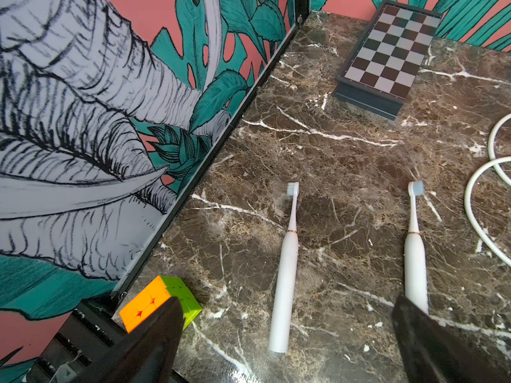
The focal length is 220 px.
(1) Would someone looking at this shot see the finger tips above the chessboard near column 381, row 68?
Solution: No.
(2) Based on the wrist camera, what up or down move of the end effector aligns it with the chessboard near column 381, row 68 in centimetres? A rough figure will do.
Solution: Up by 9 centimeters.
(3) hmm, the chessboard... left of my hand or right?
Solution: Right.
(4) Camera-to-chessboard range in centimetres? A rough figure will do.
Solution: 39 centimeters.
